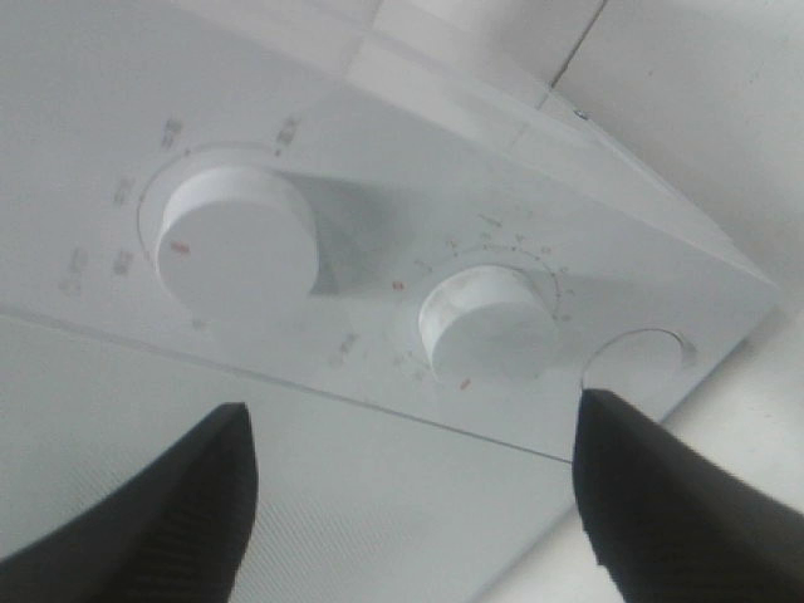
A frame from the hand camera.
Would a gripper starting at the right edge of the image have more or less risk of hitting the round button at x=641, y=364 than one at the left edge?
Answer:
more
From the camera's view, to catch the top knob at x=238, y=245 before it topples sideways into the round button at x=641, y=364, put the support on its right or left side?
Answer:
right
